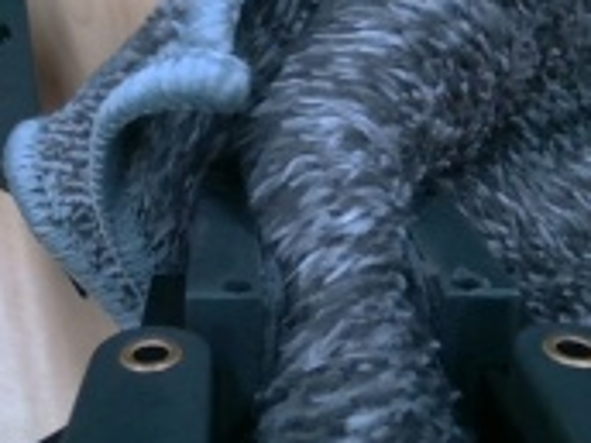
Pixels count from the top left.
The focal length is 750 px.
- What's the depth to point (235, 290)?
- 8.0 cm
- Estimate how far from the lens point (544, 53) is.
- 10.3 cm
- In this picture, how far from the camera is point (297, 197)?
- 8.8 cm
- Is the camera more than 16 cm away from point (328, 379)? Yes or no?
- no
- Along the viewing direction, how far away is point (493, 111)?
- 10.4 cm
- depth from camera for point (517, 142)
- 11.2 cm
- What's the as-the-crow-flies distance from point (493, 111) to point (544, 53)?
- 1.1 cm
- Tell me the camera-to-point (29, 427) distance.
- 17.7 cm
